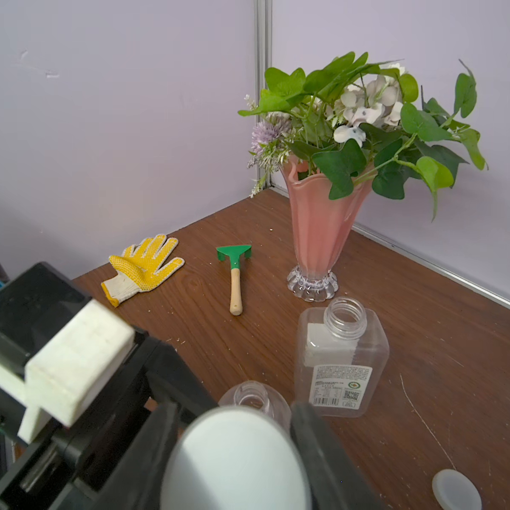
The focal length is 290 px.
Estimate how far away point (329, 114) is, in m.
0.350
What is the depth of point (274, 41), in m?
0.660
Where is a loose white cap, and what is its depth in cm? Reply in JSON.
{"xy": [456, 490], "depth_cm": 30.5}
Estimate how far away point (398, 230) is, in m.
0.601
